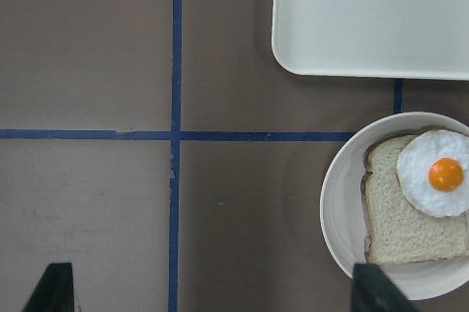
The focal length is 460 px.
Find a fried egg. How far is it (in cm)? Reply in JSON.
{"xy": [441, 165], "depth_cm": 47.0}
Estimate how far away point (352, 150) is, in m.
0.484
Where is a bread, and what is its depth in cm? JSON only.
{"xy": [402, 234], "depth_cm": 48.1}
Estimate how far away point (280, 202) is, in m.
0.499
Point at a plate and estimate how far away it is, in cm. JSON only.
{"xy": [424, 280], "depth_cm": 48.9}
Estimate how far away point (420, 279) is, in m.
0.490
